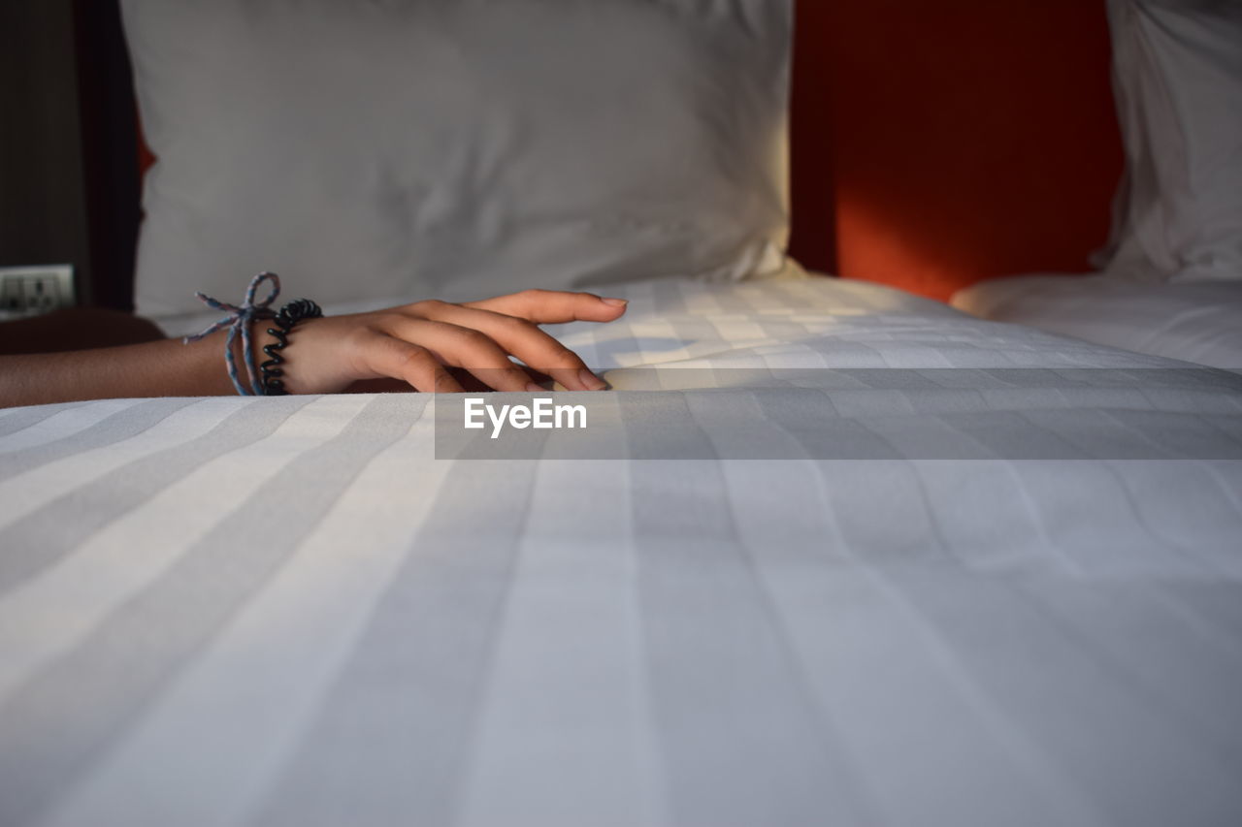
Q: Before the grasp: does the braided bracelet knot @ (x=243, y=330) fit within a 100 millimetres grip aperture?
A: Yes
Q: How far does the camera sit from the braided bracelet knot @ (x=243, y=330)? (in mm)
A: About 454 millimetres
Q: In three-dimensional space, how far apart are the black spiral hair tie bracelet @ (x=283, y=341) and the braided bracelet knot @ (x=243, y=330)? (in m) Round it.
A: About 0.02 metres
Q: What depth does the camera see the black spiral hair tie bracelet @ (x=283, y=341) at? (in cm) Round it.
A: About 45 centimetres
